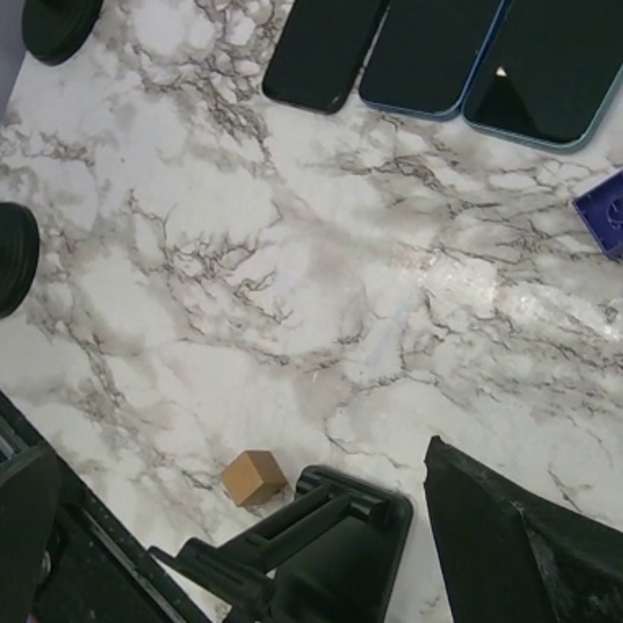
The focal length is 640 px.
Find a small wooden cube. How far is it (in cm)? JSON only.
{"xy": [252, 476], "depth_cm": 37.8}
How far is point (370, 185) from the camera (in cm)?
38.2
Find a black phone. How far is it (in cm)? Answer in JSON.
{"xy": [437, 30], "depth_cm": 35.7}
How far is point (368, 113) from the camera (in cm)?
38.8
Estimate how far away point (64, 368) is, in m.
0.543
